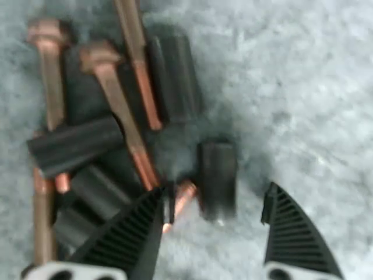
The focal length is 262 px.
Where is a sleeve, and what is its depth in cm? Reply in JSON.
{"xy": [217, 169], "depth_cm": 11.4}
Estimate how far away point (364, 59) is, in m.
0.121
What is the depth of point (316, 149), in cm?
12.5
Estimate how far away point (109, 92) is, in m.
0.112
